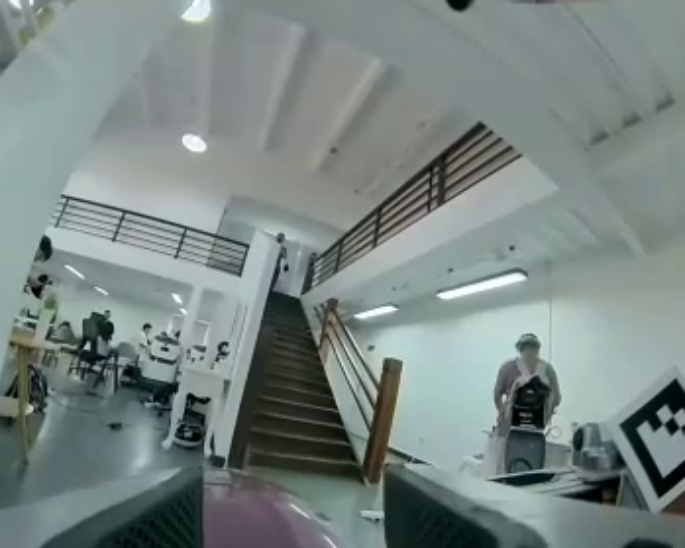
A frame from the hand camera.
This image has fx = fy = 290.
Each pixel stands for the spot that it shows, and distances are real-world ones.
Distance of the spot at x=344, y=148 relative to the spot at x=460, y=401? Answer: approx 5.85 m
What's the depth of the spot at x=344, y=148 in this frame? Answer: Roughly 6.89 m.
So how far away from us is the spot at x=281, y=207 in this picture? Answer: I'd estimate 7.26 m.
